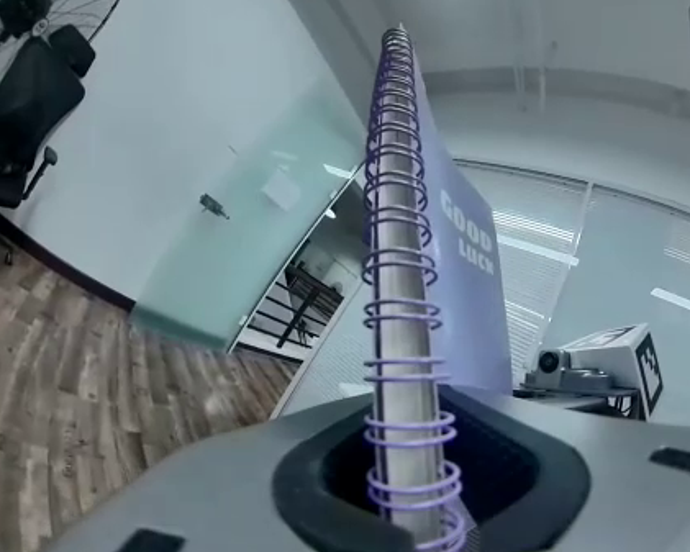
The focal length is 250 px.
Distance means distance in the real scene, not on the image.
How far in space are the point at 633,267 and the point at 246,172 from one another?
2.413m

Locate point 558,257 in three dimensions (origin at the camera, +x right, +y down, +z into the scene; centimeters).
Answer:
(104.3, -7.7, 92.9)

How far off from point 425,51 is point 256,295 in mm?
2744

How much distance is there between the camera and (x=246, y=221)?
1841mm

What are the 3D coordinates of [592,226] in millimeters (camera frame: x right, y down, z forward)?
(1263, -246, 853)

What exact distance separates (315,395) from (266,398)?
2.220 ft

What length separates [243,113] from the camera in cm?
155.1

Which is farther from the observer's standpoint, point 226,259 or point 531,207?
point 226,259

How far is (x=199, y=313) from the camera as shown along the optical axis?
189.4 centimetres

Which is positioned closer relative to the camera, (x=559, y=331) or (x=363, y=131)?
(x=559, y=331)

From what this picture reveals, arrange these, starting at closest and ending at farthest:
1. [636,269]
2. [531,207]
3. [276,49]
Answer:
1. [636,269]
2. [531,207]
3. [276,49]

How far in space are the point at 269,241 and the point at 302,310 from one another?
3.340 feet

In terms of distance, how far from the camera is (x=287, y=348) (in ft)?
9.539

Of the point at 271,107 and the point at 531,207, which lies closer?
the point at 531,207

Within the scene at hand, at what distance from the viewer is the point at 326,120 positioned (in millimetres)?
1876

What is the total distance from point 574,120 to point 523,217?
105.6 centimetres

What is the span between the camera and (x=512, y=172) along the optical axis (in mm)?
1285

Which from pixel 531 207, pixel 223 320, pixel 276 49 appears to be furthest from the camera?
pixel 223 320

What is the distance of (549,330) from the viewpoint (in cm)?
84.3

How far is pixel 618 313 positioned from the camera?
0.659m

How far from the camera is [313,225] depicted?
86.27 inches

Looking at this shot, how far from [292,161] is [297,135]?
0.208 metres

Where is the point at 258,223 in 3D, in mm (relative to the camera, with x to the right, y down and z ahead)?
(-667, -386, 1896)
